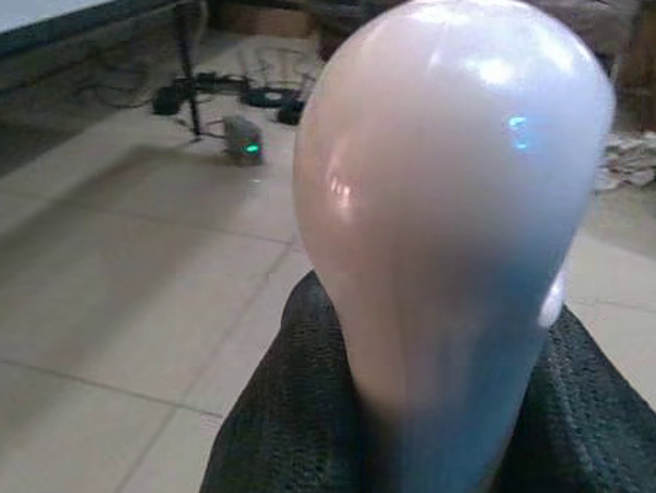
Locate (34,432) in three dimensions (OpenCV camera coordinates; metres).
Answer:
(-0.438, 0.279, 0.907)

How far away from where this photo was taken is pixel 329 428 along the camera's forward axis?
0.201 ft

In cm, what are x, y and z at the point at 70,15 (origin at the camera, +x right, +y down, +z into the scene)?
(-24.3, -21.9, 57.5)

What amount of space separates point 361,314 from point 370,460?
0.071 ft

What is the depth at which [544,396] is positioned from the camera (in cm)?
6.5

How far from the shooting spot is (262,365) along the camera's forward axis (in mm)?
72

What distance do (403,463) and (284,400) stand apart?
1.5 cm

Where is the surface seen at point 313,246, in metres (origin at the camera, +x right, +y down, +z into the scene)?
(-0.001, 0.000, 0.058)

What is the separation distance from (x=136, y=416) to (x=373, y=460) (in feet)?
3.070

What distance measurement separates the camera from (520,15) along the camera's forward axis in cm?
6.2

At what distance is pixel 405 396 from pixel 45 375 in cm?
106.3

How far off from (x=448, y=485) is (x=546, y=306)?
0.025 m

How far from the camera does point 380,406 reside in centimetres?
6.2

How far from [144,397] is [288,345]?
95.3cm

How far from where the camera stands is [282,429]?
6.1 cm

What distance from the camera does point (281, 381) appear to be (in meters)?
0.065

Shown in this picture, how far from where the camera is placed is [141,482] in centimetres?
83.8

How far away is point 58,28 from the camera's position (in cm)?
56.3
